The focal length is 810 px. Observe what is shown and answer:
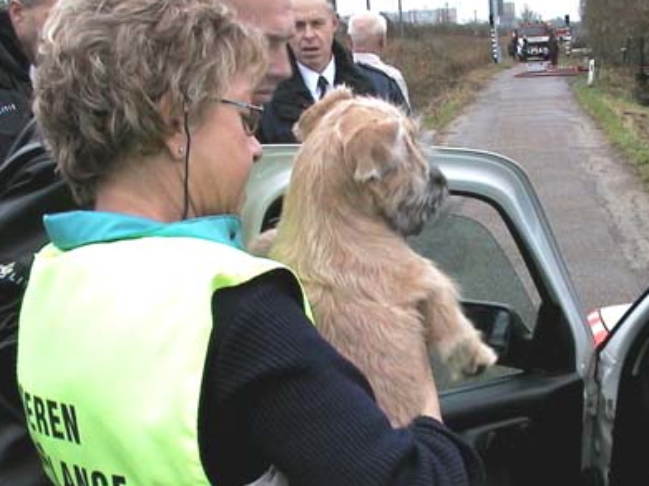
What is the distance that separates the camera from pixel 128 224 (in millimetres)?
1258

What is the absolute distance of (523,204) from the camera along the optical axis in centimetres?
241

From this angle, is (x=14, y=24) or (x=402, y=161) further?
(x=14, y=24)

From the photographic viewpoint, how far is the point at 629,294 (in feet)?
21.9

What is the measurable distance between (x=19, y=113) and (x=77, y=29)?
1.78m

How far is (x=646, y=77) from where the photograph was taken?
129ft

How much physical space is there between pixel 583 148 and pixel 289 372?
1484 centimetres

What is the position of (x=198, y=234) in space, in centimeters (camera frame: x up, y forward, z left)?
(1, 124, 18)

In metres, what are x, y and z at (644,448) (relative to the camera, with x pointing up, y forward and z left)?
(-0.63, 2.34, -0.97)

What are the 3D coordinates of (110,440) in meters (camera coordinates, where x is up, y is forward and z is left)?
(-0.26, 1.12, 0.28)

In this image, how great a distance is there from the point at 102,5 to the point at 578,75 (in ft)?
145

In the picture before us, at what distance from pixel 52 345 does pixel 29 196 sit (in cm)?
70

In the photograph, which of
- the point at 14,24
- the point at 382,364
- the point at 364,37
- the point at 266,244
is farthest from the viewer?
the point at 364,37

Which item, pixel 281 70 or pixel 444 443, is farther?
pixel 281 70

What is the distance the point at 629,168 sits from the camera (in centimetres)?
1235

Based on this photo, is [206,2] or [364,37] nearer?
[206,2]

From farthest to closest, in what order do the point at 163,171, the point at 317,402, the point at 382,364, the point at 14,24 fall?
1. the point at 14,24
2. the point at 382,364
3. the point at 163,171
4. the point at 317,402

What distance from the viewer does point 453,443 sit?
4.00 feet

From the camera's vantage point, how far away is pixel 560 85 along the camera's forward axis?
34912 mm

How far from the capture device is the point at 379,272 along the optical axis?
6.42 ft

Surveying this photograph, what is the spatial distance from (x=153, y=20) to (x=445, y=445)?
0.78 meters

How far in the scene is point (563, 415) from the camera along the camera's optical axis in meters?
2.44

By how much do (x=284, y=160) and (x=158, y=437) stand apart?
1.40 metres
